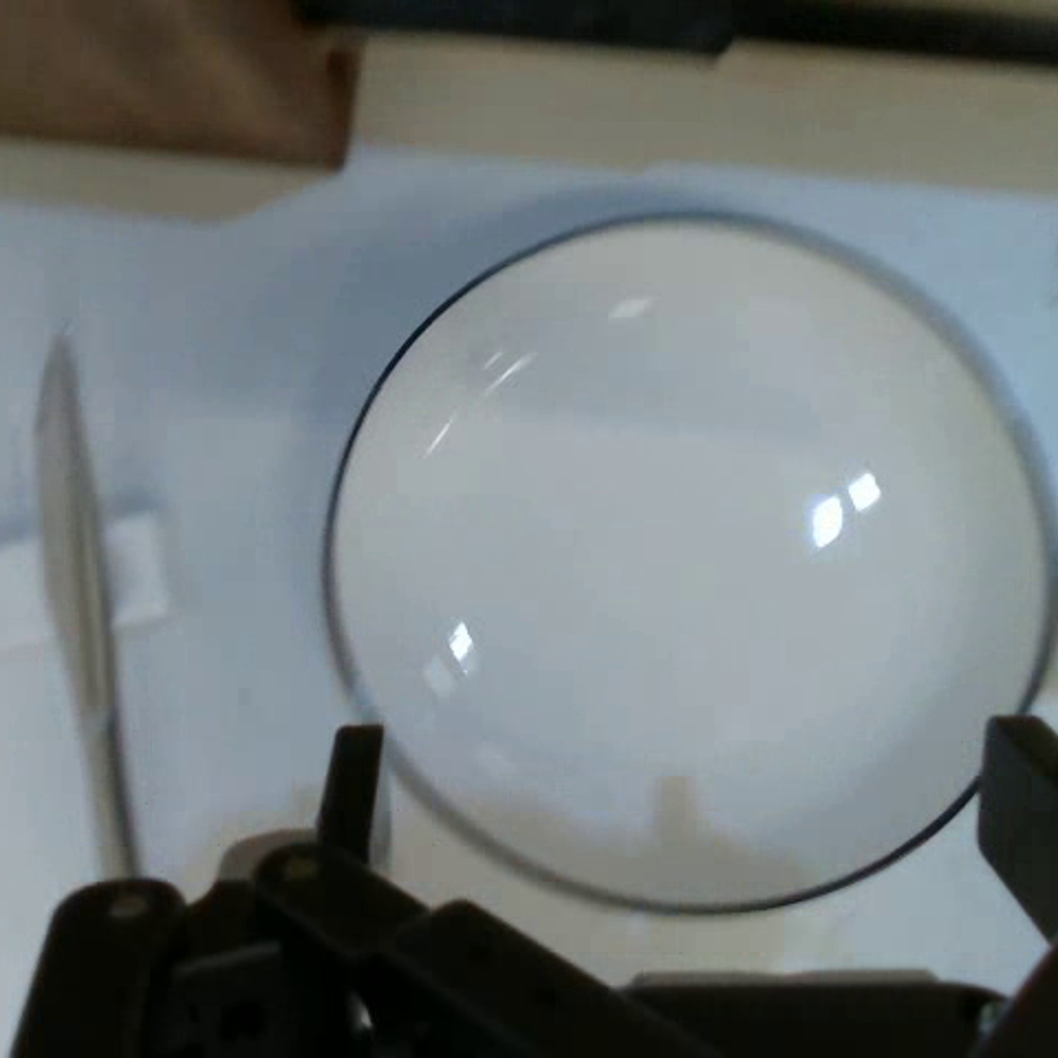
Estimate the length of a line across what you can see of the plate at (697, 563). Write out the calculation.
Actual size ≈ 19.0 cm
Edges: (496, 851), (883, 272)
Size in pixels = √((883 − 496)² + (851 − 272)²) = 696 px
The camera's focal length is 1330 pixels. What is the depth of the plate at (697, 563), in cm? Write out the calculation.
Depth = focal length × actual size / size in pixels = 1330 × 19.0 / 696 = 36.3 cm
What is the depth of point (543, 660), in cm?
36.9
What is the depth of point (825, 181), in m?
0.373
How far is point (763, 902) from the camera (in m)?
0.346
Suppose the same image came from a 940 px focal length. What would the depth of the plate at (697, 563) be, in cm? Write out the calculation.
Depth = focal length × actual size / size in pixels = 940 × 19.0 / 696 = 25.7 cm
